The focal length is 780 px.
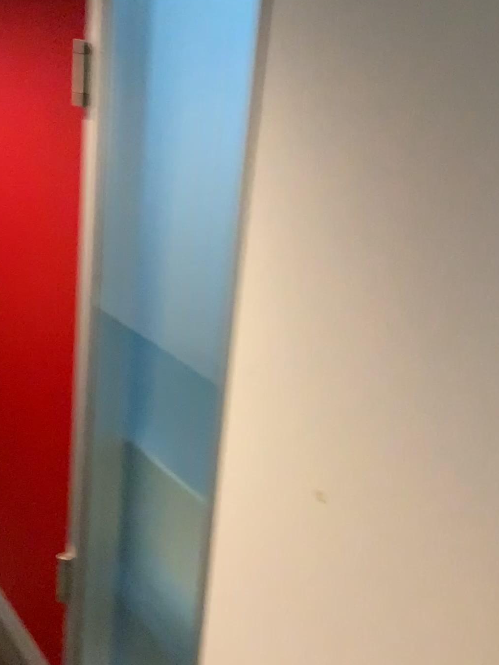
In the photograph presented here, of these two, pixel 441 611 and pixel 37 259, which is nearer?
pixel 441 611

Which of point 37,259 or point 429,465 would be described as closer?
point 429,465

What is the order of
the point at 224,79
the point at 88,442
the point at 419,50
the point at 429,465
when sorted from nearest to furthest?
the point at 419,50 < the point at 429,465 < the point at 224,79 < the point at 88,442

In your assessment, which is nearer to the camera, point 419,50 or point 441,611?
point 419,50

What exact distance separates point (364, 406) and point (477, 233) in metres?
0.28

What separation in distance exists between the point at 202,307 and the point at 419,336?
604 mm

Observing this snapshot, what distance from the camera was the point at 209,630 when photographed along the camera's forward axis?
126 cm

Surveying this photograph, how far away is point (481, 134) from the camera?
0.82 m

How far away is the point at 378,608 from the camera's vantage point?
3.38ft

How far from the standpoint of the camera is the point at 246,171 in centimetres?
108

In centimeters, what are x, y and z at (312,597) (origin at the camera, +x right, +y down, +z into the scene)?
(9, 37, 113)

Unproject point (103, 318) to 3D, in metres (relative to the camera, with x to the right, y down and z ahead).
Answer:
(-0.30, -0.03, 1.59)

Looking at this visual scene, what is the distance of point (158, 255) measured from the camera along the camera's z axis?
1.53 m

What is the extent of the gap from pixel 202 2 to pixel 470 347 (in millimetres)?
772

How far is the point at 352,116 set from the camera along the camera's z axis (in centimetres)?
96

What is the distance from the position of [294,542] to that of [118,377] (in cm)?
63

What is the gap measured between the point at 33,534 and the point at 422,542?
4.16 feet

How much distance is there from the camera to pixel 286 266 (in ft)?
3.58

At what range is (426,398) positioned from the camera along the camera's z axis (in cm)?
91

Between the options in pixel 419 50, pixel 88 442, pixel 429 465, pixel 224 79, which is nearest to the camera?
pixel 419 50

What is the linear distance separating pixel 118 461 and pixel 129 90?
2.56 ft

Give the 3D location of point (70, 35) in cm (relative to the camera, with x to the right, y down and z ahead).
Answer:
(-37, -62, 160)

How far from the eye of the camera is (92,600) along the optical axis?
1812 mm
